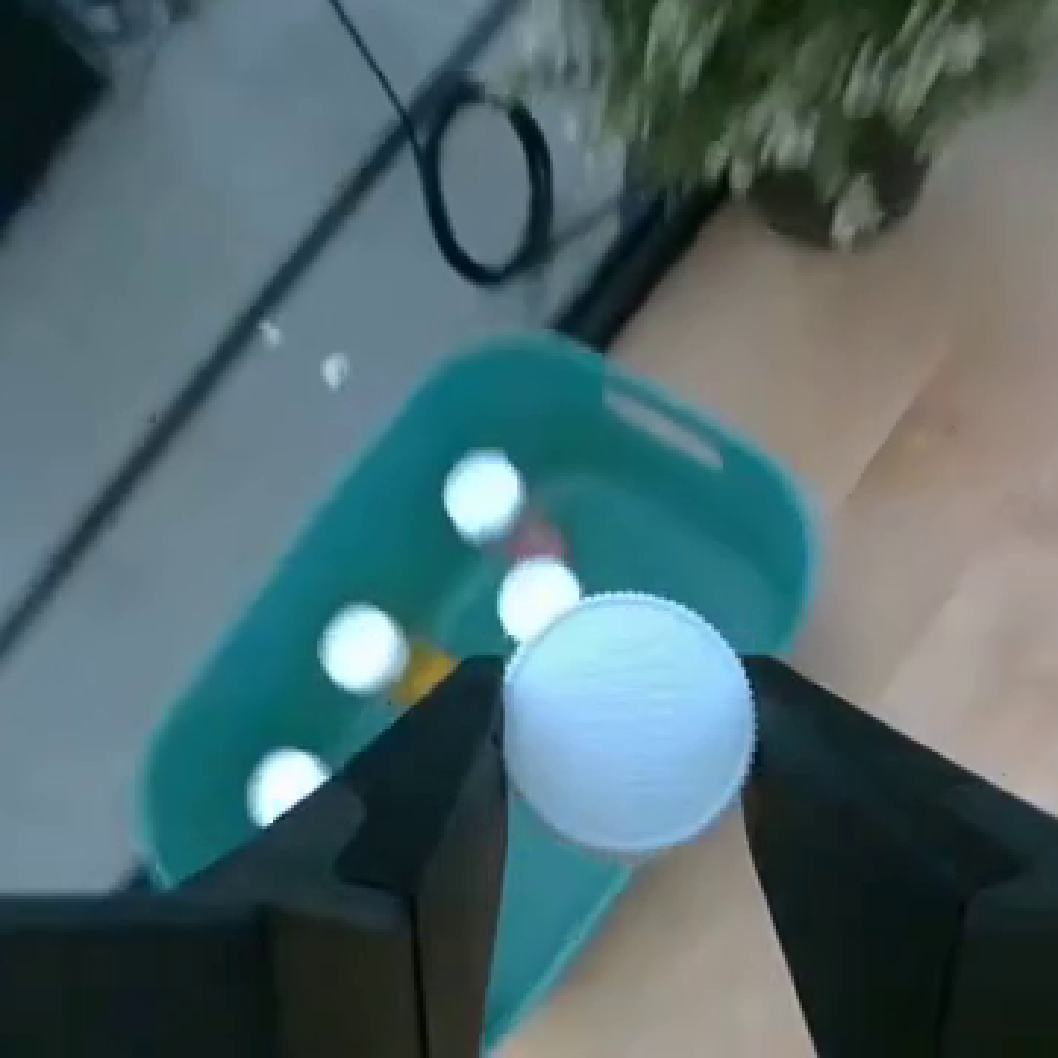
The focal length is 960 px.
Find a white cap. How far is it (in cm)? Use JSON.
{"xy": [627, 680], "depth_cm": 9.4}
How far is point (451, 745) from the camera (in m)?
0.082
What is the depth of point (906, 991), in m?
0.067
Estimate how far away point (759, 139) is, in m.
0.237
